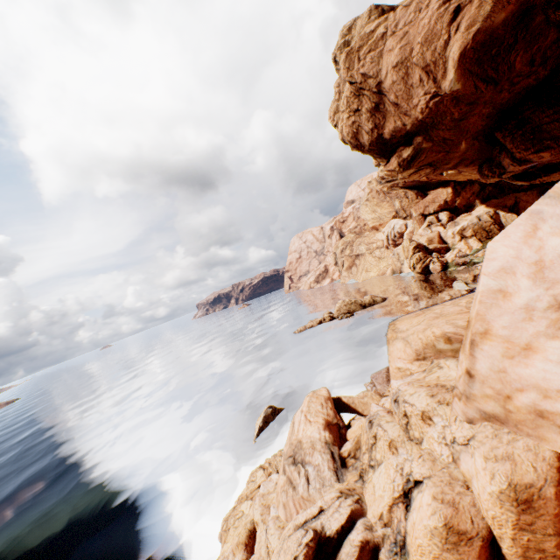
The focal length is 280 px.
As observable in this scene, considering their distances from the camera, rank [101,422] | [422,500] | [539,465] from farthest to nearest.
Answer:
[101,422] > [422,500] > [539,465]

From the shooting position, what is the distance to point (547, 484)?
434cm

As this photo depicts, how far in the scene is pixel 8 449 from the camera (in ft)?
147

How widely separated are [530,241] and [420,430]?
494cm

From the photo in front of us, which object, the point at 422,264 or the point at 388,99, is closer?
the point at 388,99

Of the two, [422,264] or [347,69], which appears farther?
[422,264]

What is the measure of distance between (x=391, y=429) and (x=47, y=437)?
56094mm

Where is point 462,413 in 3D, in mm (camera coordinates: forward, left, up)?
(5793, -3774, -2761)

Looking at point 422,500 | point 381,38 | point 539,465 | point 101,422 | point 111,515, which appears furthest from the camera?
point 101,422

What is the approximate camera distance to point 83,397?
65188 mm

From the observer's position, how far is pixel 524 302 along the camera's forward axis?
4.77 metres

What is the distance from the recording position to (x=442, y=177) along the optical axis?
57.8 m

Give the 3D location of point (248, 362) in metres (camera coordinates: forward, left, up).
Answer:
(42.56, 4.72, -12.57)

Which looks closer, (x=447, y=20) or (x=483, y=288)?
(x=483, y=288)

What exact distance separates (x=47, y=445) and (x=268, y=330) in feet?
131

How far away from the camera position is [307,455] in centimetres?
930

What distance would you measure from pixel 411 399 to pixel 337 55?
51.0m

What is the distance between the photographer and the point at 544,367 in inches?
182

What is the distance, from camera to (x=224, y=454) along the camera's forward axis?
20.7 meters

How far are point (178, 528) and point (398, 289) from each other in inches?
1966

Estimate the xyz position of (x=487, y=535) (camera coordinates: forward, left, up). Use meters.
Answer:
(4.86, -3.61, -4.44)

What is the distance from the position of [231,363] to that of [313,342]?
578 inches

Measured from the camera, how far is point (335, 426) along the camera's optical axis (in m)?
10.1
